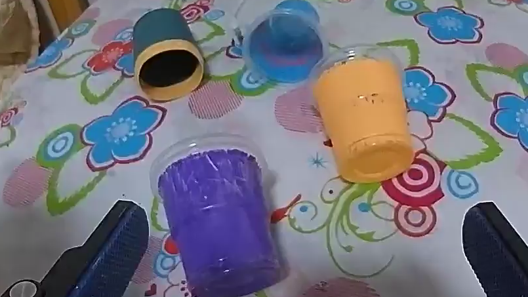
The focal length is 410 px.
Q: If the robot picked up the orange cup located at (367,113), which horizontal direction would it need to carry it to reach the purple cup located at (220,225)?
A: left
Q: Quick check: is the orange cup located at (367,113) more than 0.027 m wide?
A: yes
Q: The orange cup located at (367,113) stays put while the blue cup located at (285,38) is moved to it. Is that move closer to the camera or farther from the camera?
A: closer
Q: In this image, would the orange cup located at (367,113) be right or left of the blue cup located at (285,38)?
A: right
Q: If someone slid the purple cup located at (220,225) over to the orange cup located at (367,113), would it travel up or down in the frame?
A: up
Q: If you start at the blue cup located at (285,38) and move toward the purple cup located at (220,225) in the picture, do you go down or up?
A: down
